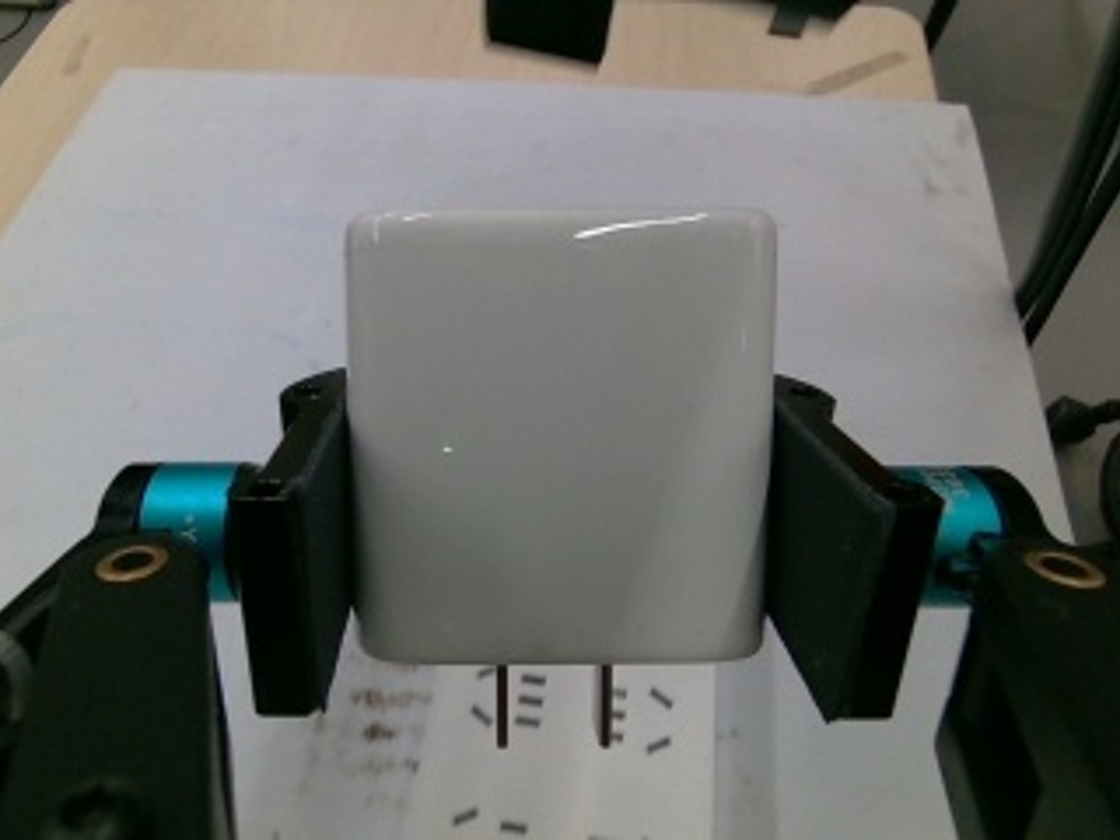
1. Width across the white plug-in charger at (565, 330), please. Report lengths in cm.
4.7 centimetres
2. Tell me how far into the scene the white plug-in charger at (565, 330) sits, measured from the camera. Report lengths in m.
0.085 metres
